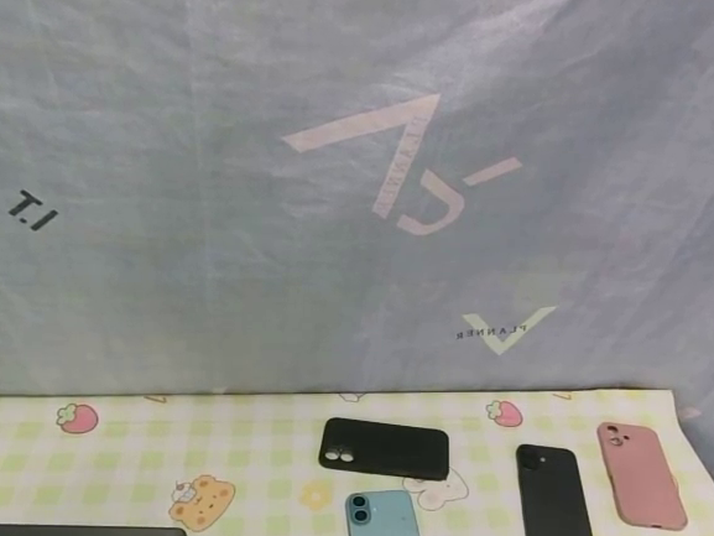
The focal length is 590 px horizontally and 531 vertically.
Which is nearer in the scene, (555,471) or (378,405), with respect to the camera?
(555,471)

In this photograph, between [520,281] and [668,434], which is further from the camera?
[668,434]

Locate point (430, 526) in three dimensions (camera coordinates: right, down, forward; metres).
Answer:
(0.077, 0.299, 0.584)

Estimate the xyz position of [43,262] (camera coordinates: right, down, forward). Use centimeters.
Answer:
(-26.1, -0.4, 50.2)

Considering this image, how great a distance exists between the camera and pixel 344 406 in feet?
2.321

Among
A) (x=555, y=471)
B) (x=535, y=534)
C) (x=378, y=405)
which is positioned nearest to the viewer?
(x=535, y=534)

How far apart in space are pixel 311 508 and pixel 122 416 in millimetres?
257

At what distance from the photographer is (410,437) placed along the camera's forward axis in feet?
2.228

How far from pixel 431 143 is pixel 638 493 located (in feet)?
1.651

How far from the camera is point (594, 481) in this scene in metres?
0.642

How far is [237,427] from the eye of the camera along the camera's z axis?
0.678 meters

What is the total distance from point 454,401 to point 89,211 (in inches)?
19.39

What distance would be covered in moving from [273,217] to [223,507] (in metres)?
0.349

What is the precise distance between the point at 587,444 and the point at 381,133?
19.67 inches

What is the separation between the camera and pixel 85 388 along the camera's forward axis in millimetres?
680

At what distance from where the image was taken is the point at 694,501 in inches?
24.69

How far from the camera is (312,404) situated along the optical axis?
70.7cm

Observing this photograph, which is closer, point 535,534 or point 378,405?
point 535,534

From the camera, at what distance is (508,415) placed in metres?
0.723

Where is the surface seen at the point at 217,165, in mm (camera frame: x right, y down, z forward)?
(-102, -83, 445)

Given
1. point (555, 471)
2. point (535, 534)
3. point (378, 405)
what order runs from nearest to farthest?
point (535, 534), point (555, 471), point (378, 405)

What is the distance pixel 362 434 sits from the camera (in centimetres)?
67.5

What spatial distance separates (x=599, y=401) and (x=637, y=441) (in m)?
0.076
